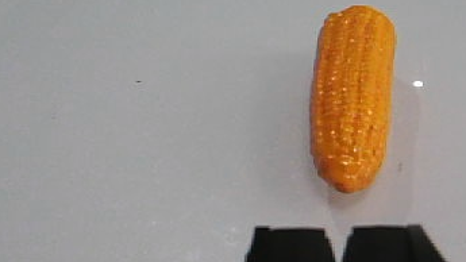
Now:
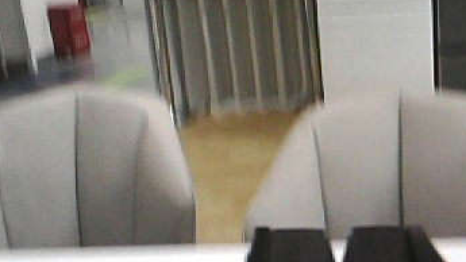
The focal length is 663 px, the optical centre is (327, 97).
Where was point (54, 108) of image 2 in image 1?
out of view
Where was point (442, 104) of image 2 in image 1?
out of view
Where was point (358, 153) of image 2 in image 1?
out of view
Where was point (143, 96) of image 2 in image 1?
out of view
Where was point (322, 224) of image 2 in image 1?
out of view
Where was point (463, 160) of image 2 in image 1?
out of view
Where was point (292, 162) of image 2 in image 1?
out of view
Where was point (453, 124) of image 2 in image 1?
out of view
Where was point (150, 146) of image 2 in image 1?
out of view
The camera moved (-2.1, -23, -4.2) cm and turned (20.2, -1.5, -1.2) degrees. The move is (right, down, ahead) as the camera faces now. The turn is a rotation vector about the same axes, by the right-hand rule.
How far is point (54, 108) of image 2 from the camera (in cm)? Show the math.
Match in image 1: out of view, so can't triangulate
Depth by eye ≈ 128.9 cm
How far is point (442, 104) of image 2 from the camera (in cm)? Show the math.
Match in image 1: out of view, so can't triangulate
Depth by eye ≈ 112.5 cm
